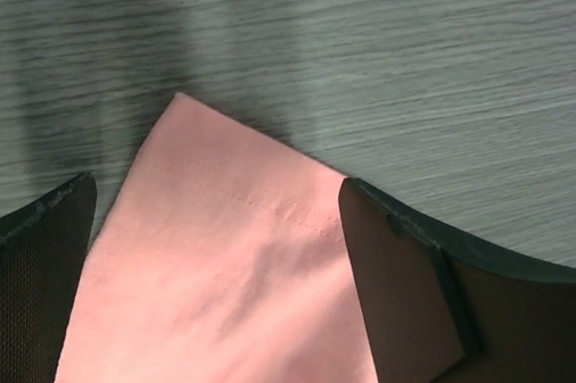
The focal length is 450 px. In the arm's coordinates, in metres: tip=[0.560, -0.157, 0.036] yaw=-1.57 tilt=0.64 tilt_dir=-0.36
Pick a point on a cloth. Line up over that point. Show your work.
Cloth: pixel (215, 289)
Going straight down, the gripper lands at: (211, 166)
Offset right in the picture ≈ 0.002 m
Offset up in the picture ≈ -0.055 m
Picture right, in the arm's axes = (cos(yaw), sin(yaw)) = (cos(-1.57), sin(-1.57)) = (0.001, -1.000)
Picture up, in the arm's axes = (-sin(yaw), cos(yaw)) = (1.000, 0.001)
Move = offset right × picture right + offset up × picture up = 0.002 × (0.001, -1.000) + (-0.055) × (1.000, 0.001) = (-0.055, -0.002) m
New position = tip + move = (0.560, -0.157) + (-0.055, -0.002) = (0.505, -0.159) m
Length of the move = √((-0.055)² + (-0.002)²) = 0.055 m
Lined up to begin with (within 0.02 m)? 0.055 ≥ 0.02, so no
